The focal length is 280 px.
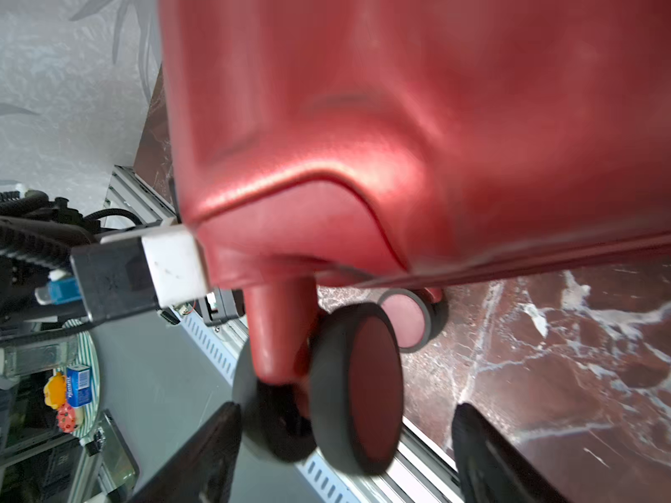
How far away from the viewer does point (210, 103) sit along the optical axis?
7.3 cm

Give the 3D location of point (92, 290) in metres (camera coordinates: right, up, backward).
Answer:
(-0.096, -0.014, -0.116)

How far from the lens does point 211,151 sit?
0.073 meters

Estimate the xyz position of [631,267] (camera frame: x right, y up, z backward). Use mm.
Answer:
(227, -11, -208)

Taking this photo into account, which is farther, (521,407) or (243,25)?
(521,407)

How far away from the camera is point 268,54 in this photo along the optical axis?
6.4 cm

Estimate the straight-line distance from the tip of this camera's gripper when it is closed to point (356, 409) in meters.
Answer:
0.010

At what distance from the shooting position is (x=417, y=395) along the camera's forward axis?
28.9 centimetres

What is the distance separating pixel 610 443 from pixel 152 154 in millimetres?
734

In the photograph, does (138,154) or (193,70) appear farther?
(138,154)

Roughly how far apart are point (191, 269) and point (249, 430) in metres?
0.066

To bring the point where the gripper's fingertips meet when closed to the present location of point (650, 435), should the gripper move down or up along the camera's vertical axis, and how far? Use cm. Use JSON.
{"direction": "down", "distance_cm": 7.6}

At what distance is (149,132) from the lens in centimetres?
56.4

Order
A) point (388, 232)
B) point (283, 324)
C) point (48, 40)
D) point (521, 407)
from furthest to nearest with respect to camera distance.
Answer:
1. point (48, 40)
2. point (521, 407)
3. point (283, 324)
4. point (388, 232)

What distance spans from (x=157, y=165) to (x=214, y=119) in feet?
1.894

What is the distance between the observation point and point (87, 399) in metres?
0.644

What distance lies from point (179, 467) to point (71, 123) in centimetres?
71.9

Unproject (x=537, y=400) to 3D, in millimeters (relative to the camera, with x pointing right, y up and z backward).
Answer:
(174, -120, -237)

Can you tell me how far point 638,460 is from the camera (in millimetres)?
204

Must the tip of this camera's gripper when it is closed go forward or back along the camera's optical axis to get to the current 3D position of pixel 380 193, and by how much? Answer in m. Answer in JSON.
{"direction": "back", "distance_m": 0.039}

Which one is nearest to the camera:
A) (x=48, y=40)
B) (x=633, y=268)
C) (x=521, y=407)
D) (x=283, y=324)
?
(x=283, y=324)

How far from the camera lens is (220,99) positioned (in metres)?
0.071

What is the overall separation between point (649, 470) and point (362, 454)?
0.882 ft

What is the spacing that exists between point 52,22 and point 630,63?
0.744 metres

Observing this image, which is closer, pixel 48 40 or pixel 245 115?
pixel 245 115

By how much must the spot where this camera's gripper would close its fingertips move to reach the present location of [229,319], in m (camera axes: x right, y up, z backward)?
(-0.078, 0.006, -0.109)

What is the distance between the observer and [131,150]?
639 mm
